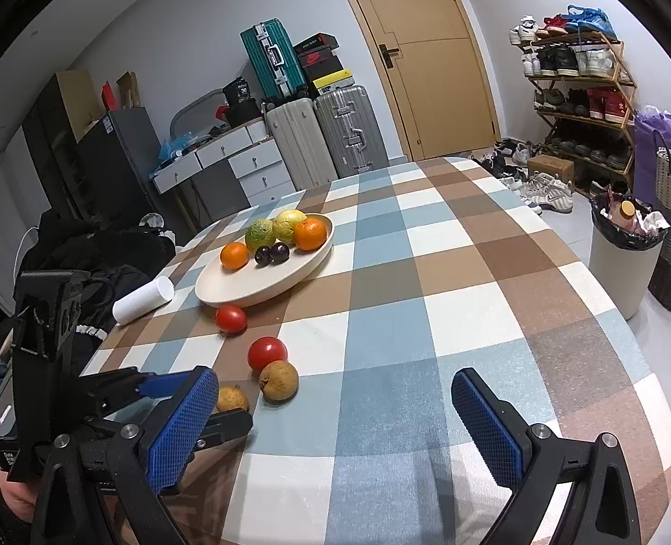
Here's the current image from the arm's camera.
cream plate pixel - (239, 287)
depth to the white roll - 37.9 centimeters
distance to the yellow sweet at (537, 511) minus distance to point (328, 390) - no yellow sweet visible
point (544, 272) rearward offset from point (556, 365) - 6.7 centimeters
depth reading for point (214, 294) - 34.5 centimeters
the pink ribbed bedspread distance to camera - no pink ribbed bedspread in this image
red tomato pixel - (231, 318)
